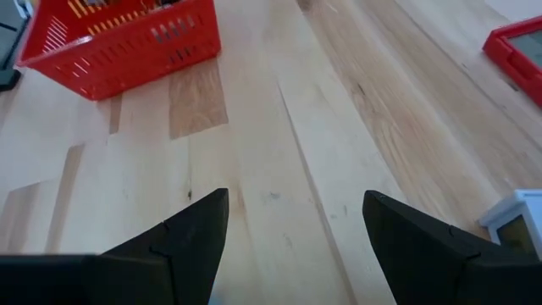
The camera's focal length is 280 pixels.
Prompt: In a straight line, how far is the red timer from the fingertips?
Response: Around 6.9 in, I'd say.

